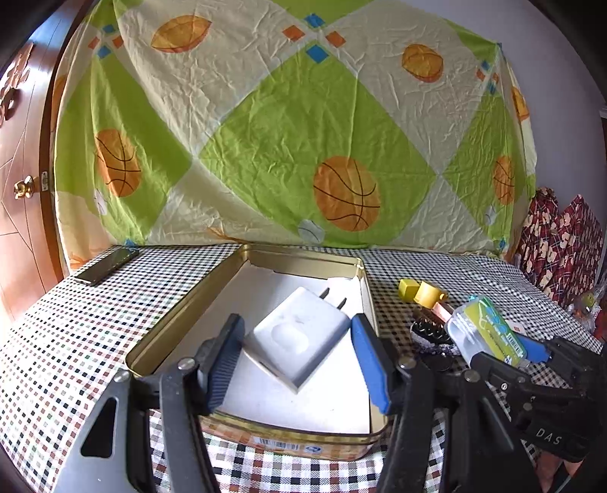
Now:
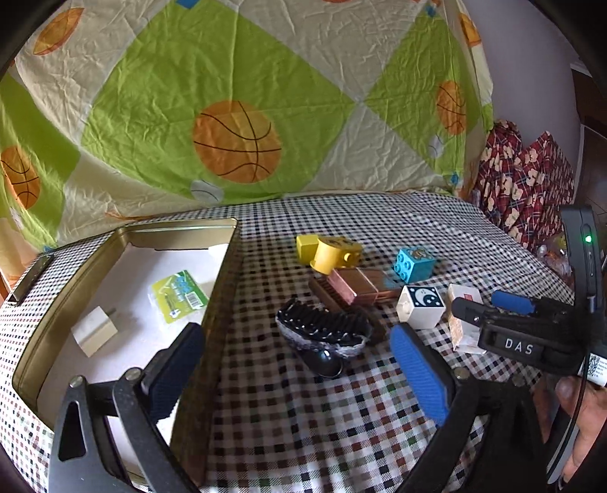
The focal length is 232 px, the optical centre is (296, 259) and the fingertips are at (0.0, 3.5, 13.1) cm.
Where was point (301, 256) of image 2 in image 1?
[404, 295]
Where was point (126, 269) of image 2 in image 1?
[246, 284]
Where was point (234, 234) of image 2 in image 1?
[360, 271]
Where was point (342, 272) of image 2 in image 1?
[443, 306]
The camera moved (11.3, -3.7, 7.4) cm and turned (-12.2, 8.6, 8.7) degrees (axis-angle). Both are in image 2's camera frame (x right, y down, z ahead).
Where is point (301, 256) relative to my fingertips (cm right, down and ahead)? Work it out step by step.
Match in image 1: (404, 295)
Lens distortion: too large to triangulate
Depth by eye ≈ 28.1 cm
Right of the camera = (x - centre x) * depth / focal length = (301 - 296) * 28.1 / 232 = 0.6 cm
Down from the camera = (y - centre y) * depth / focal length = (256 - 259) * 28.1 / 232 = -0.4 cm
Offset = (right, down, depth) - fingertips = (0.6, -0.4, 28.1) - (0.0, 3.5, 13.1) = (0.6, -3.9, 15.0) cm
Would the fingertips close on that exact spot? no
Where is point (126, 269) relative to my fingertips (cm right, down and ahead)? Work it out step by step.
Match in image 1: (246, 284)
Lens distortion: too large to triangulate
Depth by eye ≈ 25.5 cm
Right of the camera ≈ -23.3 cm
Down from the camera ≈ 1.4 cm
Offset = (right, down, depth) - fingertips = (-23.3, 1.4, 25.5) - (0.0, 3.5, 13.1) = (-23.3, -2.1, 12.4) cm
Would the fingertips close on that exact spot? no
